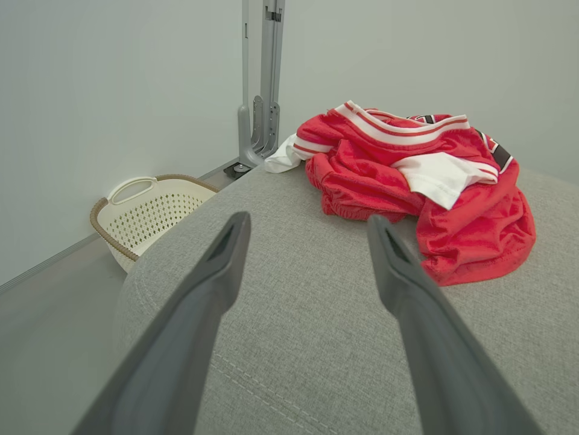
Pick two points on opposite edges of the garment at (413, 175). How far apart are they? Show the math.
True size ≈ 22.8 cm
Endpoints: (317, 116), (530, 249)
Size in the image = sqrt((530 - 317)^2 + (249 - 116)^2) = 251 px
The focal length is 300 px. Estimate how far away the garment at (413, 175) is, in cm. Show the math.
Distance = focal length * true size / size in the image = 300 * 22.8 / 251 = 27.3 cm
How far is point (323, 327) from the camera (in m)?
0.20
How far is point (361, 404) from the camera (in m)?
0.17
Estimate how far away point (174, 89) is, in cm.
64.8
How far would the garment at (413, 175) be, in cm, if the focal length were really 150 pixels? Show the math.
Distance = focal length * true size / size in the image = 150 * 22.8 / 251 = 13.6 cm
